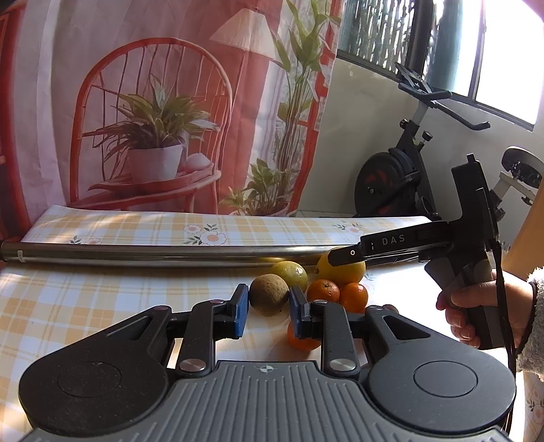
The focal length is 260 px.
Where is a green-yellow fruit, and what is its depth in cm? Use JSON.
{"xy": [291, 272], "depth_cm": 27.1}
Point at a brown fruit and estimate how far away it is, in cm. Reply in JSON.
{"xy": [269, 294], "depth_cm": 13.5}
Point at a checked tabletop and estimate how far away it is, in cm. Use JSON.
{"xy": [84, 305], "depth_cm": 21.3}
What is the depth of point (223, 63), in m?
0.52
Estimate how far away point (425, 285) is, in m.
0.35
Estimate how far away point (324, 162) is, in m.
1.45
